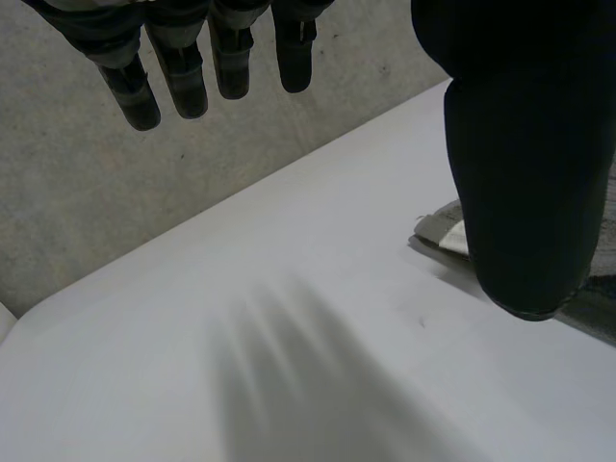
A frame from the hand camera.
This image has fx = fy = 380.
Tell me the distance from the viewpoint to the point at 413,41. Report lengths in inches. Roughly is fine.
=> The depth is 29 inches.
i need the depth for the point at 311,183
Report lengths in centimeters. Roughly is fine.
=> Roughly 59 centimeters.
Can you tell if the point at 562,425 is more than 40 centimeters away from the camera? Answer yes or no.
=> No
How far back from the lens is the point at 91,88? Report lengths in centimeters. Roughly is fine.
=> Roughly 56 centimeters.
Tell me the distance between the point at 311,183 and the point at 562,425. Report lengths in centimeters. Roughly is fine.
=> It comes to 46 centimeters.
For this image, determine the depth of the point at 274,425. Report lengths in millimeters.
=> It's 244 millimeters away.
